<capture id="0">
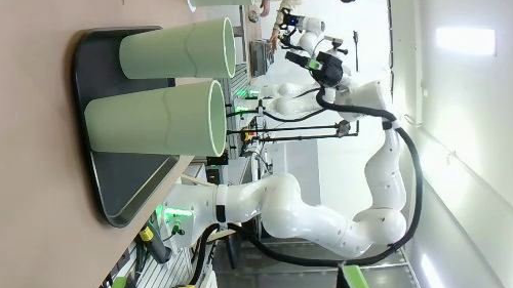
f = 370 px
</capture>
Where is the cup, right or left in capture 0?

left

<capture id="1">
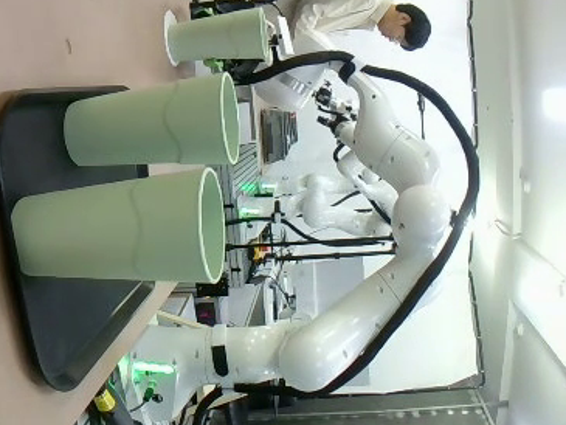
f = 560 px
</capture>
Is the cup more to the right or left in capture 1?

left

